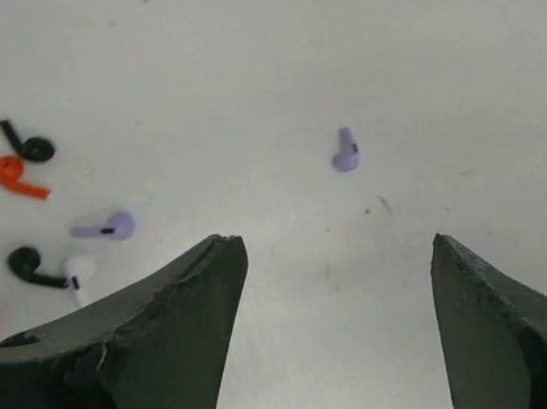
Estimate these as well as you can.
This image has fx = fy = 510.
How far the fingers are from the white earbud at (79, 268)?
(a) 4.8 cm (b) 9.7 cm (c) 19.7 cm
c
Does aligning the hand with the black earbud at (36, 149) involve moving right?
(a) Yes (b) No
b
Quick one: fingertip distance to the purple earbud at (345, 162)?
(a) 11.4 cm (b) 21.6 cm
b
What distance separates the black earbud at (36, 149) from the camera?
(a) 60.2 cm (b) 13.1 cm (c) 28.1 cm
c
